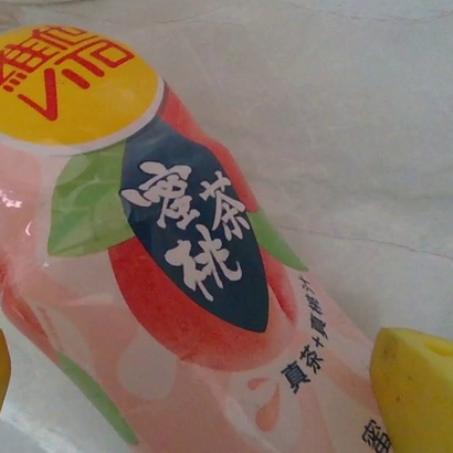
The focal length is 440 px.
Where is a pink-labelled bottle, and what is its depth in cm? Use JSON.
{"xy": [124, 240], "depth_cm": 8.3}
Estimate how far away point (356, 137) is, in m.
0.142
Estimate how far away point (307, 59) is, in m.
0.148
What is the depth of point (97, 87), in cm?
9.5
